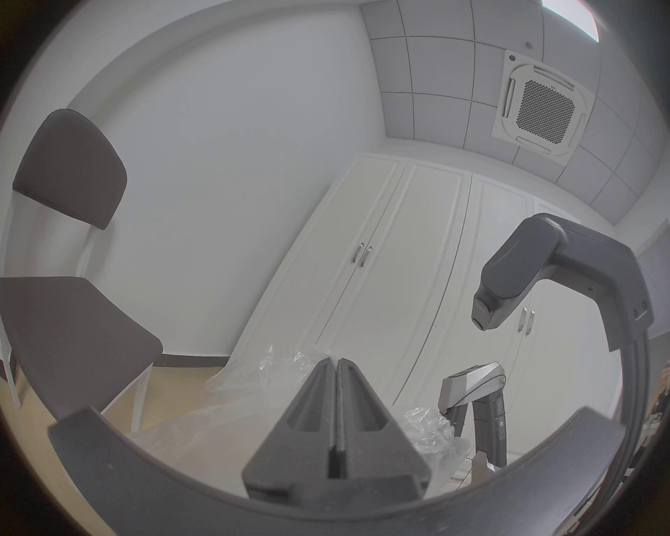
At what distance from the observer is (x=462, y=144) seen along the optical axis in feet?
4.630

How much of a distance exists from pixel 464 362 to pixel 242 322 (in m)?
1.261

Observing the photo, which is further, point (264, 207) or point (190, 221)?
point (264, 207)

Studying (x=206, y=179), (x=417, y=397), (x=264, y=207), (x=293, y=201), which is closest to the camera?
(x=417, y=397)

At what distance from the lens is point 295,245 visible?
981 millimetres

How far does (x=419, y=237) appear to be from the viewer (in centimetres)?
78.7

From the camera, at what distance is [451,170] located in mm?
858

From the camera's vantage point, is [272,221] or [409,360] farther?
[272,221]

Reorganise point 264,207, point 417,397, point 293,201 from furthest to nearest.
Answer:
point 293,201 → point 264,207 → point 417,397

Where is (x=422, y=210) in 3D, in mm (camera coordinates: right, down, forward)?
(442, -293, 831)

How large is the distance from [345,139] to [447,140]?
3.875 feet

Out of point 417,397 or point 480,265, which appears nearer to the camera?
point 417,397

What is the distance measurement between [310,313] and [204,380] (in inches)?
31.46

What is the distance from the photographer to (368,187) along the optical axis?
99.0 centimetres

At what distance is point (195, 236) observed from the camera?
692mm

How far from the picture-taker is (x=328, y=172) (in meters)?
1.300

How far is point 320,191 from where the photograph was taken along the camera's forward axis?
4.310ft

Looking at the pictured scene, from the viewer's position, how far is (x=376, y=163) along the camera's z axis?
3.444 ft

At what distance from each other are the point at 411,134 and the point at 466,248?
1.758 metres

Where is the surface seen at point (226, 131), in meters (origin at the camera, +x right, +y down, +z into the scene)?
(-0.480, -0.609, 0.603)

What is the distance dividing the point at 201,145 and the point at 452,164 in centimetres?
200.1

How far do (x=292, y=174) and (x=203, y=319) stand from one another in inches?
39.63

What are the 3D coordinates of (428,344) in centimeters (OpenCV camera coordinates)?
(36.1, 29.5, 61.6)
